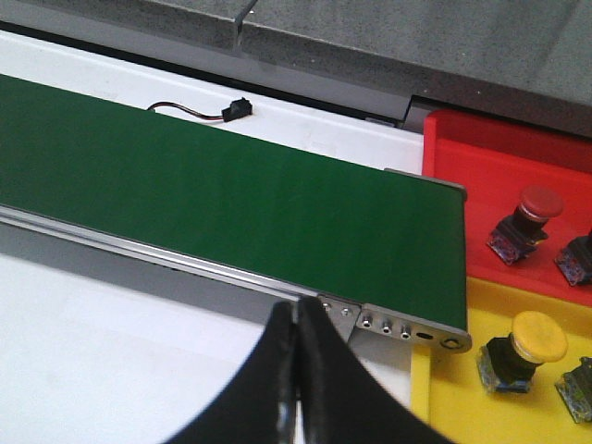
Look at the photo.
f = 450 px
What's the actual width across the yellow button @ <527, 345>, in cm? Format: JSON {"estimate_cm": 3.8}
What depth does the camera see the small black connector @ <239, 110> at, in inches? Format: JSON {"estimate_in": 22.1}
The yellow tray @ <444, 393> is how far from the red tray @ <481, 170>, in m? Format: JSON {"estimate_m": 0.291}
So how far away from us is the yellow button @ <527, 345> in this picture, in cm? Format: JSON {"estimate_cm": 31.7}
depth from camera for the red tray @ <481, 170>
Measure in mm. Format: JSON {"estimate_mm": 552}
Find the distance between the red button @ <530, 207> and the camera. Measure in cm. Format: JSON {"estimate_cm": 40.8}
